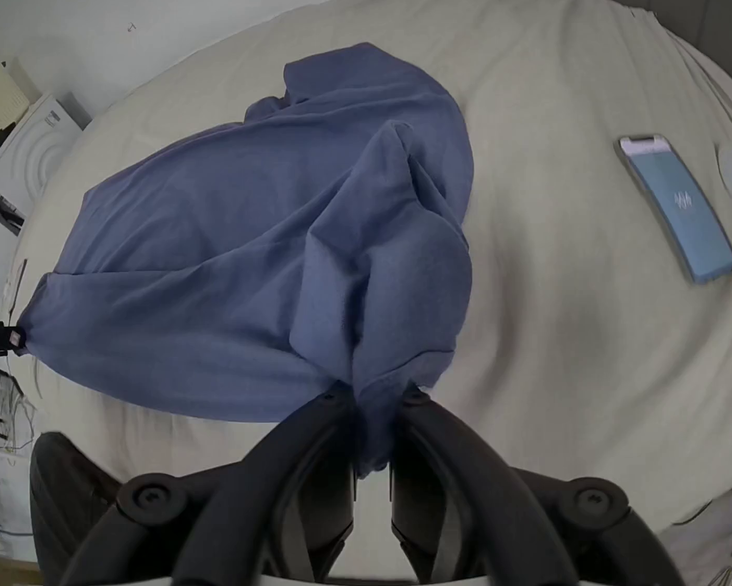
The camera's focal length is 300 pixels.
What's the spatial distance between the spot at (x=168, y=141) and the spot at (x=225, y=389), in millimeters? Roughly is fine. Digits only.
409
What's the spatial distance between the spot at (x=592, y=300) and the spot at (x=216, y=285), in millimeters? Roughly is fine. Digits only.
258
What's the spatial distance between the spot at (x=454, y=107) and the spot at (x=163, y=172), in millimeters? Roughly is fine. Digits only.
320
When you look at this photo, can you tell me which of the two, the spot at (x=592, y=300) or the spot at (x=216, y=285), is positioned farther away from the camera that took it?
spot at (x=216, y=285)
